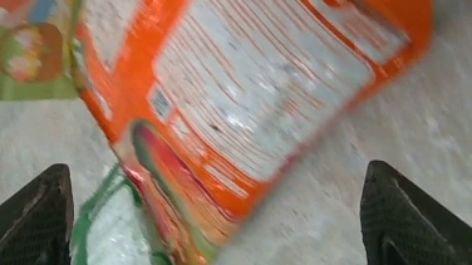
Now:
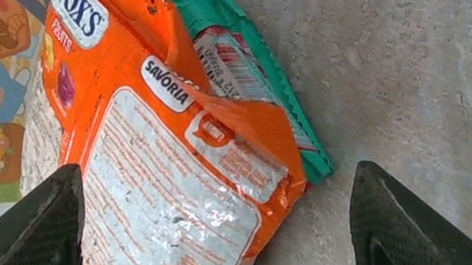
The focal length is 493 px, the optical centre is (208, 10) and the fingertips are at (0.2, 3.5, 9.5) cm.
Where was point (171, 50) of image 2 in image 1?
out of view
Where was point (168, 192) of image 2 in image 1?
[281, 43]
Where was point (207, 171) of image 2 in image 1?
[326, 29]
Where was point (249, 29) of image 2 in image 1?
out of view
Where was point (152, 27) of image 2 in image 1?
out of view
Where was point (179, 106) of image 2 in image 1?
out of view
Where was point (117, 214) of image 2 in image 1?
[217, 57]
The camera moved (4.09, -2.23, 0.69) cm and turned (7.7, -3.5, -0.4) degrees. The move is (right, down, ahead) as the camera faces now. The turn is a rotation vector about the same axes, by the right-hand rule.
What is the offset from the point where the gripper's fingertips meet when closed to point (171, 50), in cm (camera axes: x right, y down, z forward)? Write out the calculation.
Same point in image 1: out of view, so can't triangulate
Depth ≈ 13.6 cm
Right of the camera = (x - centre x) · depth / focal length = (171 - 208) · 13.6 / 493 = -1.0 cm
Down from the camera = (y - centre y) · depth / focal length = (50 - 10) · 13.6 / 493 = 1.1 cm
Offset = (right, down, depth) - fingertips = (-1.0, 1.1, 13.6) - (0.2, 3.5, 9.5) = (-1.2, -2.4, 4.1) cm
Between the fingers? no
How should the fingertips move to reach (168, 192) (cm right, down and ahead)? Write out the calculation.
Same point in image 1: (281, 43)
Lens distortion: small
Without the rotation = (281, 43) rotated by (-7.7, 3.5, 0.4) degrees = (313, 112)
Disparity in x = 313 - 168 = 145 px
Pixels from centre = 313 - 208 = 105 px
Depth = (focal length · move right - pixels from centre · move ahead) / disparity = (493 · 4.09 - 105 · 0.69) / 145 = (2016.37 - 72.45) / 145 = 1943.92 / 145 = 13.4 cm
Right of the camera = (x - centre x) · depth / focal length = (168 - 208) · 13.4 / 493 = -1.1 cm
Down from the camera = (y - centre y) · depth / focal length = (192 - 10) · 13.4 / 493 = 4.9 cm
Offset = (right, down, depth) - fingertips = (-1.1, 4.9, 13.4) - (0.2, 3.5, 9.5) = (-1.3, 1.4, 3.9) cm
Between the fingers? no
